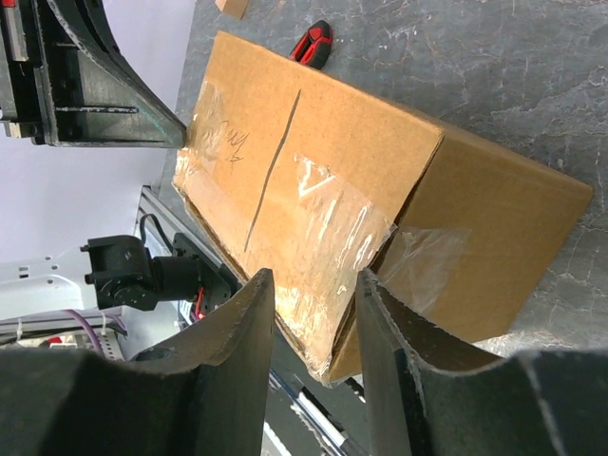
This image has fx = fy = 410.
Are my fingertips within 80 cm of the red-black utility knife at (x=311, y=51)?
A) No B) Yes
B
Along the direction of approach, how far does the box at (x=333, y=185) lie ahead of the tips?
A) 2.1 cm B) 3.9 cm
B
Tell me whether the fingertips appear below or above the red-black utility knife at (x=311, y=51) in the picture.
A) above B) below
B
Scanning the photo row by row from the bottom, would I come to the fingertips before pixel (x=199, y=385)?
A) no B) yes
A
